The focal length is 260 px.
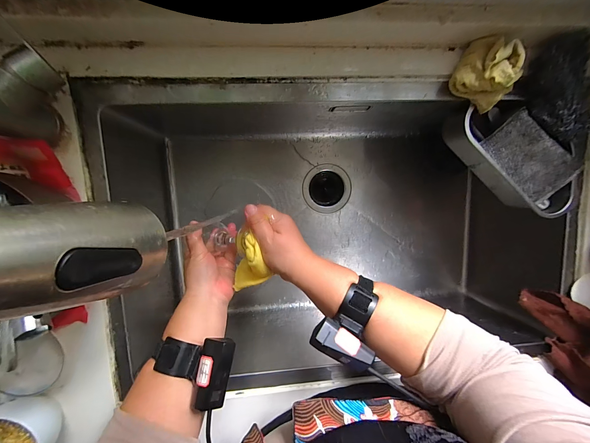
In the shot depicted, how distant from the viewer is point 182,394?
0.943 ft

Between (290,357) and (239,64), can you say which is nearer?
(239,64)

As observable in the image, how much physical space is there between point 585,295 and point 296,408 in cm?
50.2

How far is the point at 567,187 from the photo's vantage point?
408 millimetres

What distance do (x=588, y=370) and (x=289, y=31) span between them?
65.2 centimetres

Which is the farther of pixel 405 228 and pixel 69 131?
pixel 405 228

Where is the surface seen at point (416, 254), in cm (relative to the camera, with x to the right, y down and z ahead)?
(29.2, 7.8, 63.1)

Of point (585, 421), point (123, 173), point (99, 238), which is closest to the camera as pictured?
point (99, 238)

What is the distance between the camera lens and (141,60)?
0.331 metres

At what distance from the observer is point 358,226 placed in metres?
0.607

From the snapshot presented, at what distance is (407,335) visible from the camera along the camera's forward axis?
0.290 metres

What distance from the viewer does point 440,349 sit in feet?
0.911

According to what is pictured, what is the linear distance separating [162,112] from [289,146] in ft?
0.839

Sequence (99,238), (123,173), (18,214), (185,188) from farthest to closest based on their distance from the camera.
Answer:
1. (185,188)
2. (123,173)
3. (99,238)
4. (18,214)

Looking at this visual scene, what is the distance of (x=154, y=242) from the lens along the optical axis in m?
0.146

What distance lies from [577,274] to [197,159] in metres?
0.713

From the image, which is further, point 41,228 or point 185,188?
point 185,188

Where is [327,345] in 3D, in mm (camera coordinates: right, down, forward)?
(36, 138, 293)

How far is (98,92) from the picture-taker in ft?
1.092

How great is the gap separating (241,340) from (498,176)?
0.516 meters

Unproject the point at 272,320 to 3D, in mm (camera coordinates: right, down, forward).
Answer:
(-47, 209, 557)

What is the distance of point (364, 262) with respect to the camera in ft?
2.029

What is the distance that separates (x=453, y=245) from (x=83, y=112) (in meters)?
0.750
